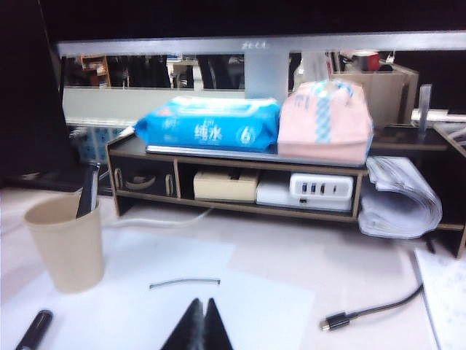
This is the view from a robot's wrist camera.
The range from the camera to the cup is 0.336 meters.
The range from the camera to the marker is 0.304 meters.
A ruler laid along the cup would read about 0.110 meters.
